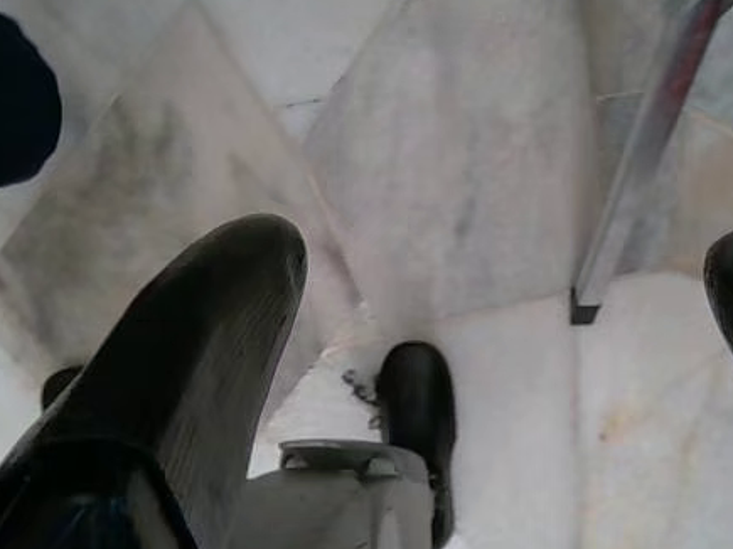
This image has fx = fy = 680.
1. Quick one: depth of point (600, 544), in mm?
624
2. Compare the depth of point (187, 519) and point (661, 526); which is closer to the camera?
point (187, 519)
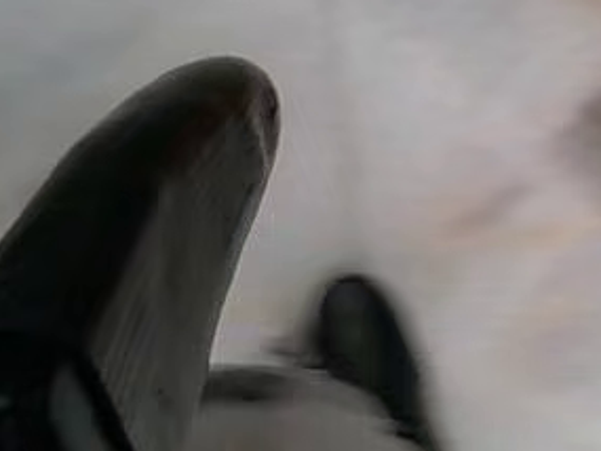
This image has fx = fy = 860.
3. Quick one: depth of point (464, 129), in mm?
627
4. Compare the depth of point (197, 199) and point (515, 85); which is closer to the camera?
point (197, 199)
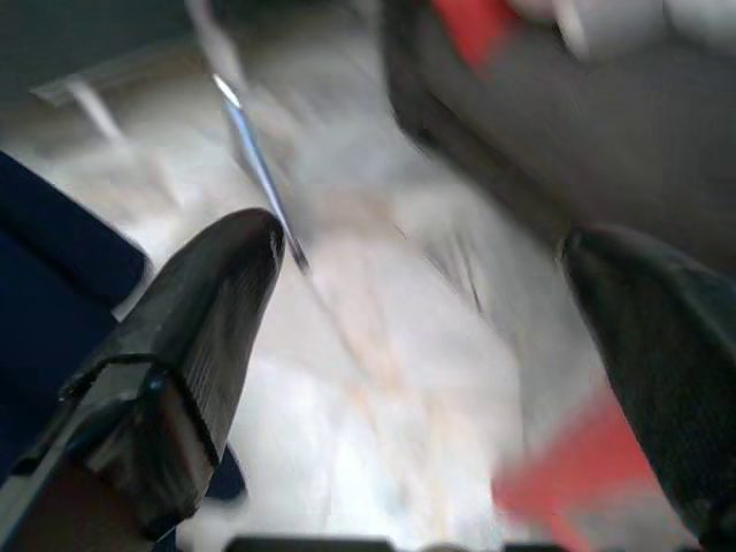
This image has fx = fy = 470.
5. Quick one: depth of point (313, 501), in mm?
739
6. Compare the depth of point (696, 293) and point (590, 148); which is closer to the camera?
point (696, 293)
